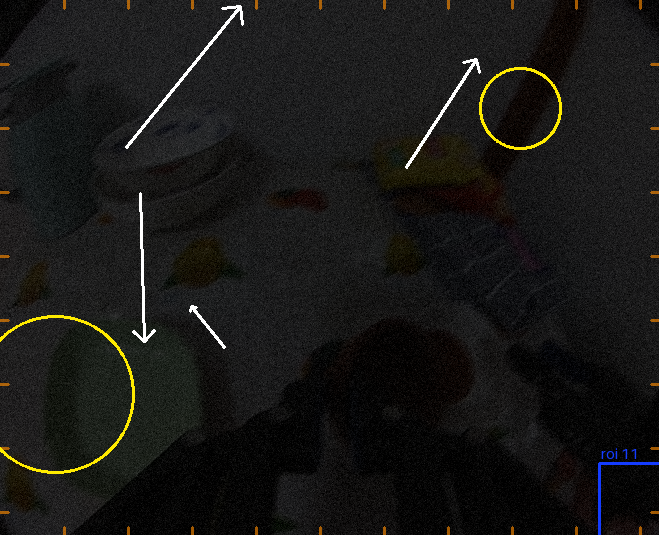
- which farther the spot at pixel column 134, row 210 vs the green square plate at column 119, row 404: The spot at pixel column 134, row 210.
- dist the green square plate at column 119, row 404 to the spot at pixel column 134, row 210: 18.0 centimeters.
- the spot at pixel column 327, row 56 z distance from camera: 33.1 centimeters.
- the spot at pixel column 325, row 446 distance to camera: 18.8 centimeters.
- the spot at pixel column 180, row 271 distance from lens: 25.1 centimeters.
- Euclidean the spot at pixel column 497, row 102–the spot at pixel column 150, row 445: 79.1 centimeters.
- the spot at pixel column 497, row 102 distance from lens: 45.4 centimeters.
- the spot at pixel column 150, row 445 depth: 14.3 centimeters.
